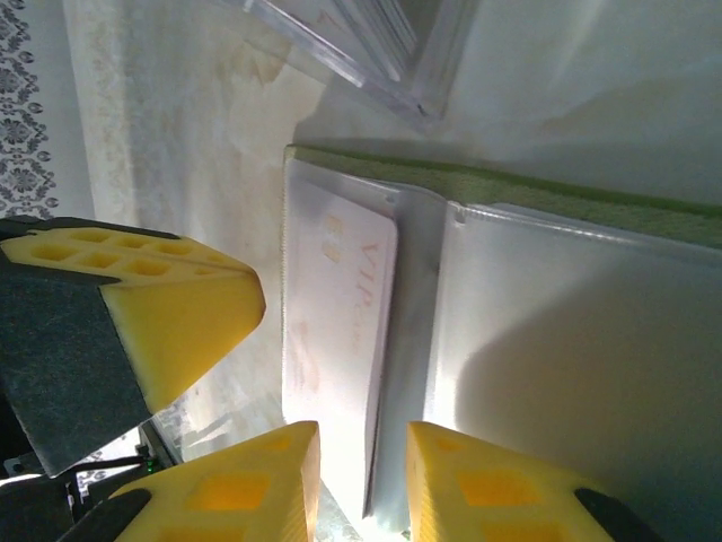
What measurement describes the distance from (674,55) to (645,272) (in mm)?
32

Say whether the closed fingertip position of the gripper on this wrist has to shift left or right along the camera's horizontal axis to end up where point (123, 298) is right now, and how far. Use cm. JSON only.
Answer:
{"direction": "left", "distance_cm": 5.5}

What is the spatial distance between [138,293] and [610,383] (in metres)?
0.10

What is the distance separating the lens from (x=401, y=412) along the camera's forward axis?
119mm

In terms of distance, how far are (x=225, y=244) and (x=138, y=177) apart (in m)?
0.18

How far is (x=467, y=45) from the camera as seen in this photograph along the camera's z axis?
0.09m

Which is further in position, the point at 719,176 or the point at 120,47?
the point at 120,47

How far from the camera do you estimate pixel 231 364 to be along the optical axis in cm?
23.4

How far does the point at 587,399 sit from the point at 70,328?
0.361ft

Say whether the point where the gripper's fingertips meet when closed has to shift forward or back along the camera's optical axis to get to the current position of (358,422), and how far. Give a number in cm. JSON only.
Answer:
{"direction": "forward", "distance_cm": 3.2}

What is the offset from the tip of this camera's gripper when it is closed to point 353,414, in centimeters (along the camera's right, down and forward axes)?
(-0.3, 0.4, 3.3)

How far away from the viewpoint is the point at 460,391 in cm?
10.6

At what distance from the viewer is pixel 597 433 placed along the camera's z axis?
8.0cm

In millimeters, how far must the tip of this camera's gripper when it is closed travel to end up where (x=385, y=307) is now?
32

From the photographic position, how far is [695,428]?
6.8 centimetres

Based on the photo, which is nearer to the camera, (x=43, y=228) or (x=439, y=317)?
(x=439, y=317)

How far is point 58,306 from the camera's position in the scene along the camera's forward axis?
0.323 feet

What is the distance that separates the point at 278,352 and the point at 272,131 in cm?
8.8

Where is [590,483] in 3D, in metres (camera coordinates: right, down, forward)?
(0.034, 0.031, 0.065)

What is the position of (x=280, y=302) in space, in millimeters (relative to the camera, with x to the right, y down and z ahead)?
(-32, 10, 174)

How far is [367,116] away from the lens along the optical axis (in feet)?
0.38

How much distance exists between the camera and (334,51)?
97 millimetres

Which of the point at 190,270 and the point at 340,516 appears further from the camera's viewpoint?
the point at 340,516

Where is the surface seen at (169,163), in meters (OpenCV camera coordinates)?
(-0.116, -0.068, 0.267)

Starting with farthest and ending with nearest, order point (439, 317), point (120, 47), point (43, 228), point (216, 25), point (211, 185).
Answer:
point (120, 47)
point (211, 185)
point (216, 25)
point (43, 228)
point (439, 317)

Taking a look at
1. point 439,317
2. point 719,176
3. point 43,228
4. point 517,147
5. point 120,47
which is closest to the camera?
point 719,176

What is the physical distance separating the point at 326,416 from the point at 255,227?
8.4 centimetres
